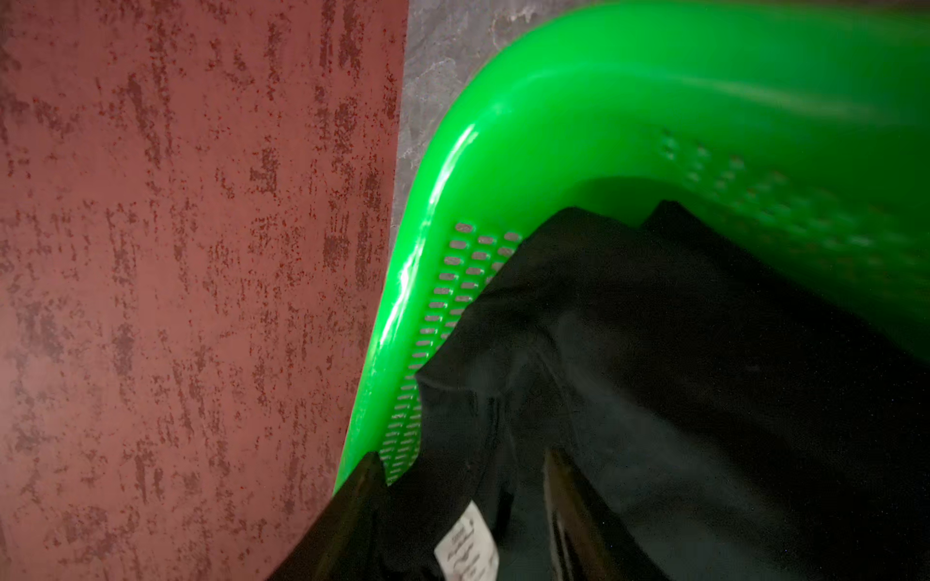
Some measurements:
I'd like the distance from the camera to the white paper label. The white paper label lies at roughly 144 millimetres from the camera.
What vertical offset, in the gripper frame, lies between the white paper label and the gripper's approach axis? In the wrist view, the vertical jog that puts the tool tip in line with the white paper label is 74 millimetres down.
